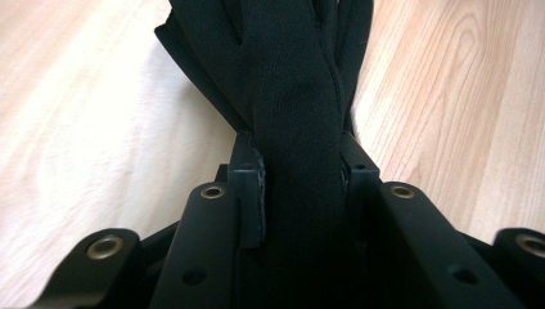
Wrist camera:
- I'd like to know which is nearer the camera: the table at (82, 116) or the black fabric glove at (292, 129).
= black fabric glove
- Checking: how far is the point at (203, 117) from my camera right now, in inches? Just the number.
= 5.4
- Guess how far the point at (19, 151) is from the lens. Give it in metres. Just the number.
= 0.118
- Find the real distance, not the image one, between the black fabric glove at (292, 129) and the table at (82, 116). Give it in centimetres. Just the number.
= 10.1
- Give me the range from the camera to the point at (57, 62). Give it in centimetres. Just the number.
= 12.9
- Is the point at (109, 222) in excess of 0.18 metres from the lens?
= no
